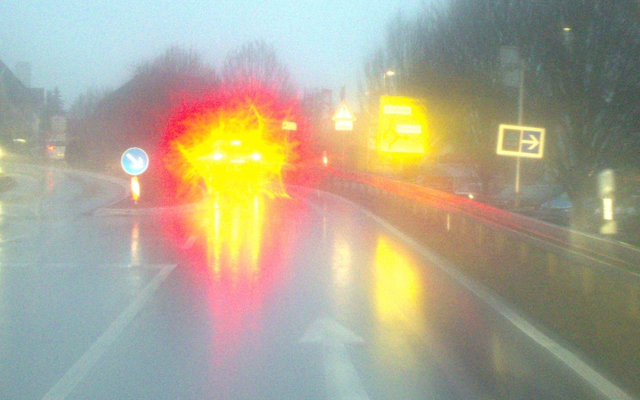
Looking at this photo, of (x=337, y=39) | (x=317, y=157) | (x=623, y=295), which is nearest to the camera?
(x=623, y=295)

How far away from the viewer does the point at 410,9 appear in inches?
1817

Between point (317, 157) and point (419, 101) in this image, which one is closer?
point (419, 101)

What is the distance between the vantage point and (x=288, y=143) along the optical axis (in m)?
64.2

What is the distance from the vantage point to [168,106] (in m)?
33.4

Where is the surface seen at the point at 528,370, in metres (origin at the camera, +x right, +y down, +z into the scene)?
(3.35, 2.71, 24.44)

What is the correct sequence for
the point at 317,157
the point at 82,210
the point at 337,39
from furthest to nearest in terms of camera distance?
the point at 317,157
the point at 337,39
the point at 82,210

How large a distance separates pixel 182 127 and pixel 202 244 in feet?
19.2

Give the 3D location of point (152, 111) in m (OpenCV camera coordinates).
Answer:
(-3.67, -1.94, 33.23)

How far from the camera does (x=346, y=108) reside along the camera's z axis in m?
53.5

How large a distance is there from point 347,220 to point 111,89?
70.4 feet

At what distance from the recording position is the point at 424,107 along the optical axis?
1831 inches

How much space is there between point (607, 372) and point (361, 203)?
36.2 meters

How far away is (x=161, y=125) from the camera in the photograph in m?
33.4

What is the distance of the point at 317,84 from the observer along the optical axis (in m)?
53.5

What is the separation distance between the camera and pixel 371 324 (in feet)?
152

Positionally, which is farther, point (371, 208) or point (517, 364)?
point (371, 208)

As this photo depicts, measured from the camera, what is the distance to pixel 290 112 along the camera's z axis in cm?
6411

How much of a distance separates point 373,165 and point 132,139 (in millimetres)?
21035

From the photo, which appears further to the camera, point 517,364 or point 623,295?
point 517,364

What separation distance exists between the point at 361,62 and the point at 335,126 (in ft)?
24.1

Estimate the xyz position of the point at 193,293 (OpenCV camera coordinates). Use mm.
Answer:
(-2778, 2043, 33479)

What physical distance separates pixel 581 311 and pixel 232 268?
19.5 meters
